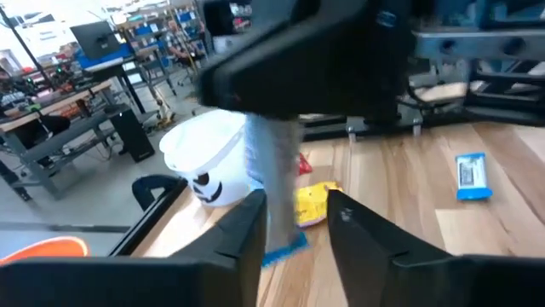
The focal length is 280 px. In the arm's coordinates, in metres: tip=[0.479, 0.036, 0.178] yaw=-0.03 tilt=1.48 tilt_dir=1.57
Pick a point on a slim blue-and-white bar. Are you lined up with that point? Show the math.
Slim blue-and-white bar: at (275, 170)
Where the gripper would land if it went straight down: (299, 204)
Gap right in the image ≈ -0.006 m
Gap up in the image ≈ 0.008 m
Image right, in the arm's axes = (cos(yaw), sin(yaw)) = (cos(-0.03), sin(-0.03)) = (1.000, -0.030)
Image up, in the arm's axes = (-sin(yaw), cos(yaw)) = (0.030, 1.000)
Move = gap right * image right + gap up * image up = -0.006 * (1.000, -0.030) + 0.008 * (0.030, 1.000) = (-0.006, 0.008) m
New position = tip + move = (0.479, 0.036) + (-0.006, 0.008) = (0.473, 0.044) m
Length of the move = sqrt((-0.006)^2 + 0.008^2) = 0.010 m
Lined up (within 0.02 m)? 0.010 < 0.02, so yes
